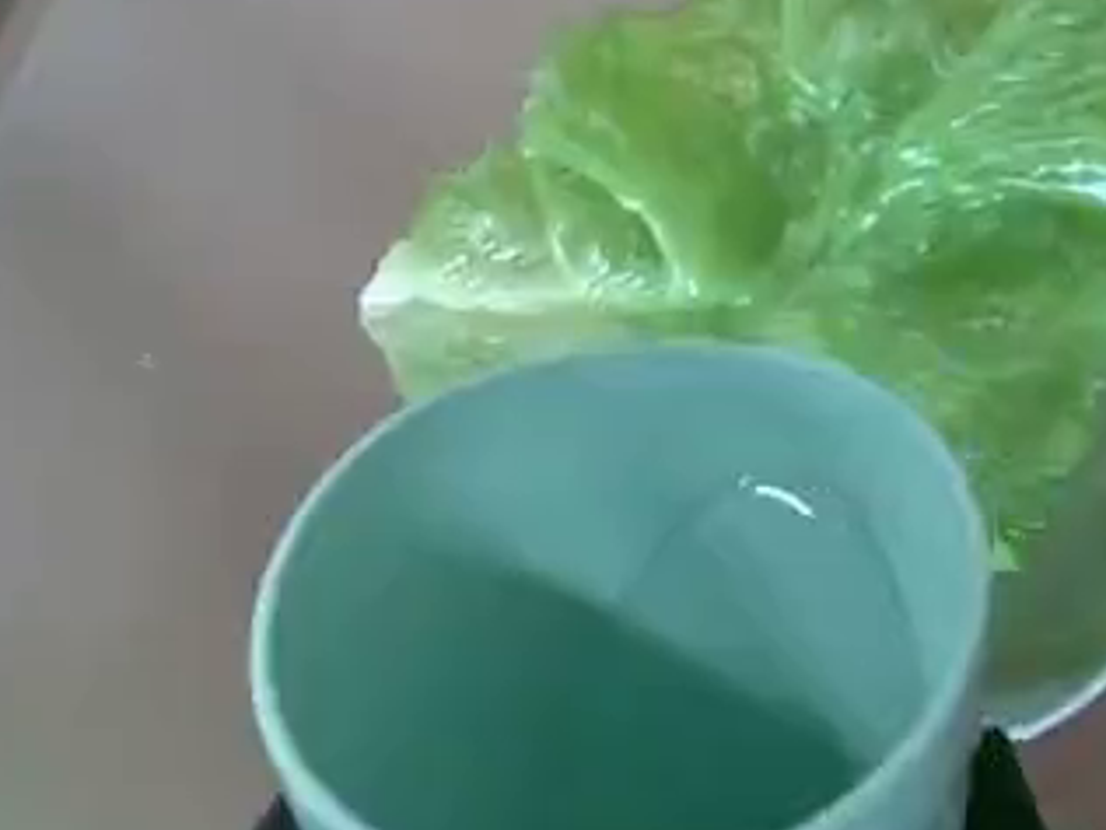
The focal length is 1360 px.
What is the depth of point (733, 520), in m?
0.146
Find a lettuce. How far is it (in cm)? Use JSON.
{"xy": [901, 148], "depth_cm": 21.6}
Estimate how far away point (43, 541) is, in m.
0.447
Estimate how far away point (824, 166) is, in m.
0.231
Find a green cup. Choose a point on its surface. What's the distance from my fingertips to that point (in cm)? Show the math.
Where the fingertips would meet: at (672, 771), depth ≈ 15.6 cm
Green cup: at (621, 625), depth ≈ 15.4 cm
Forward = object depth - fingertip depth = 15.4 - 15.6 = -0.2 cm
Right of the fingertips ≈ -0.6 cm
Down from the fingertips ≈ -1.7 cm
Total distance = sqrt(forward^2 + right^2 + down^2) = sqrt((-0.2)^2 + (-0.6)^2 + (-1.7)^2) = 1.8 cm
